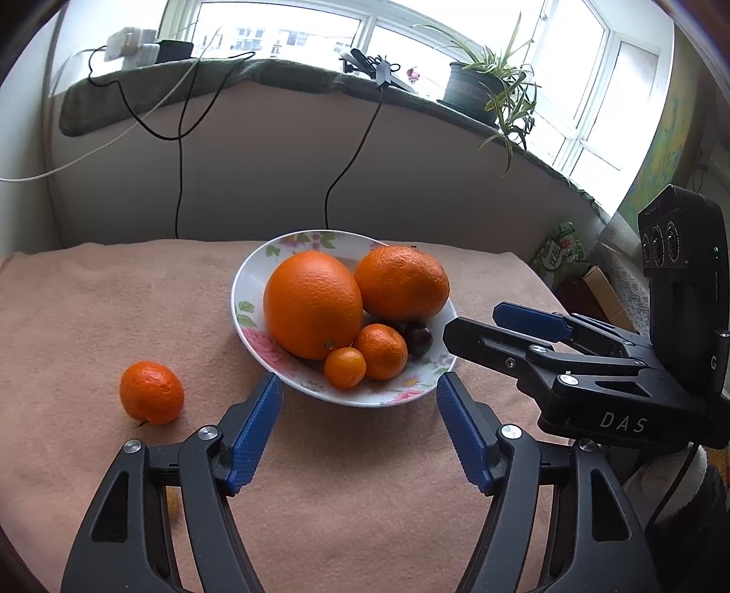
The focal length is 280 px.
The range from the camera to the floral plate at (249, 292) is 8 in.
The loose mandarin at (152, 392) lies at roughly 4 in from the camera.
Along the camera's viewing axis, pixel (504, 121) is 12 in out.
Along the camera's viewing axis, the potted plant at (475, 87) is 15 in out.
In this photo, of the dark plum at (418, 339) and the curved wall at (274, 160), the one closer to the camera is the dark plum.
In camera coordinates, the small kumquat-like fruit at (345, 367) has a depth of 6 in.
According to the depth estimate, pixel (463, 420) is 3 in from the camera.
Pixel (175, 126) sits 10 in from the camera.
